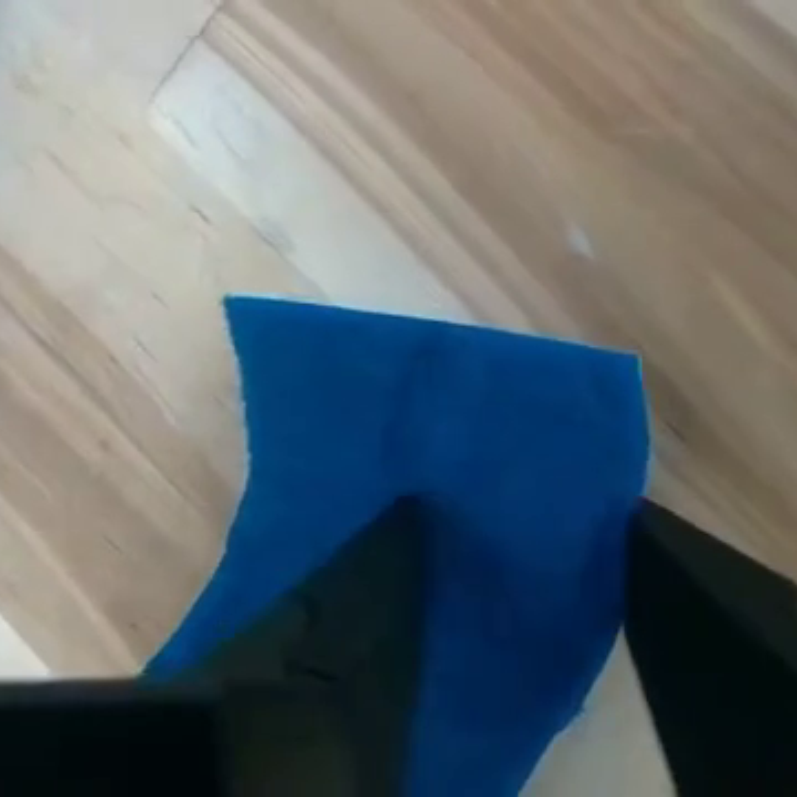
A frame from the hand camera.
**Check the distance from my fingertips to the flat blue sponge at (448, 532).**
0.5 in

